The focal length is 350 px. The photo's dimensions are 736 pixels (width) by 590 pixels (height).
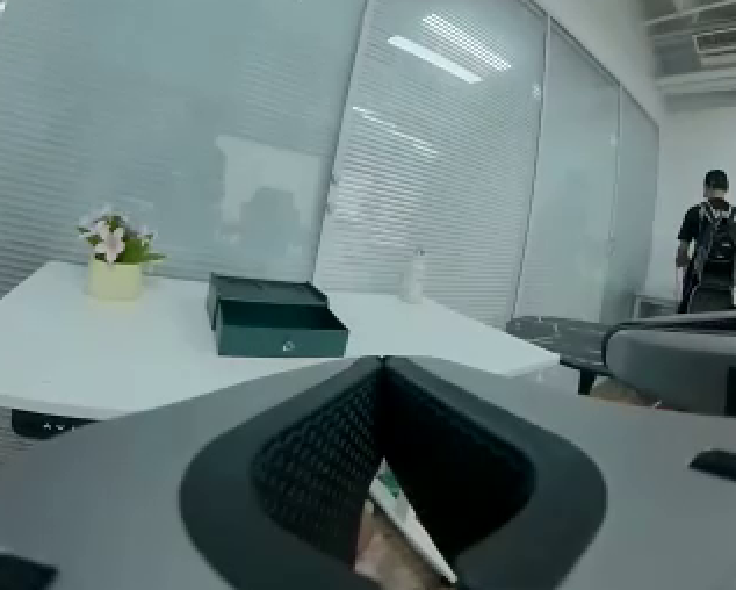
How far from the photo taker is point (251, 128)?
0.934m

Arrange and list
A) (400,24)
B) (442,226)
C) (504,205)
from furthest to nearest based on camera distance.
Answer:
(504,205) → (442,226) → (400,24)

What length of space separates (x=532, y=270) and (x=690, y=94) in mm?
3072

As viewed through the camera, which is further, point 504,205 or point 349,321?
point 504,205

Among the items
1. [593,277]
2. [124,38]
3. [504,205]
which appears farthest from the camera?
[593,277]

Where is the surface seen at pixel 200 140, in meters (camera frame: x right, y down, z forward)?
(-0.486, -0.411, 0.880)

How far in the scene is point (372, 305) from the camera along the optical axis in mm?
1166

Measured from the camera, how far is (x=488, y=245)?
1.562 metres

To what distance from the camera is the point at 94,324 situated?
0.574m

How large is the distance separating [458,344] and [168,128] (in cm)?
98.3

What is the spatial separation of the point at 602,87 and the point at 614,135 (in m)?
0.389

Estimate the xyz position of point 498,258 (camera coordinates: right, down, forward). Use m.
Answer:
(0.621, -0.154, 1.620)

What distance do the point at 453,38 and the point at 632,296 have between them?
111.44 inches

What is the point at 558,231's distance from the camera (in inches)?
72.72

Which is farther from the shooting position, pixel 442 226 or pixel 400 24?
pixel 442 226

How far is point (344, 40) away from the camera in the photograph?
963 millimetres

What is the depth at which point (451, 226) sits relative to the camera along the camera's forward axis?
4.652ft

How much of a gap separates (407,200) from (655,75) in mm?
3434

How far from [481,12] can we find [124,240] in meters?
1.656

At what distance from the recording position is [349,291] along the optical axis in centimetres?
126.4

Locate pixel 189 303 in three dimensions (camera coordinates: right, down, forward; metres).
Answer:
(-0.427, 0.035, 0.823)

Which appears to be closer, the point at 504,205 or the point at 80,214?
the point at 80,214

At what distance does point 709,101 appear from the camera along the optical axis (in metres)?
2.230
